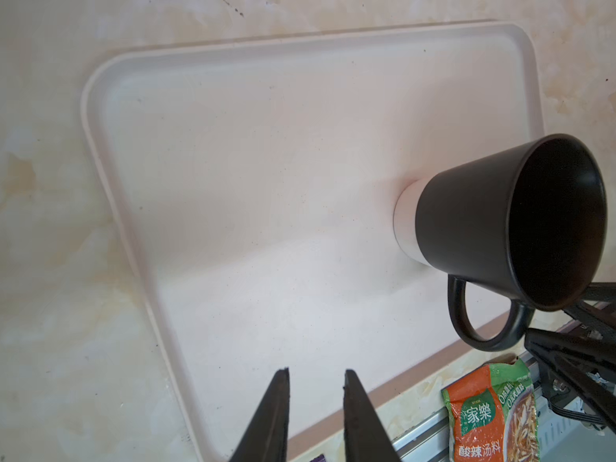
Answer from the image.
Query: From the gripper's perspective, how far above or below its aim is the tray near (262, 146), in cm?
Result: up 5.4
Query: Is the tray near (262, 146) left or right of the gripper, and by how much, in cm?
Result: left 3.8
Query: What's the distance from my viewpoint to the tray near (262, 146), in cm? Leave out the unit.
Result: 18.5
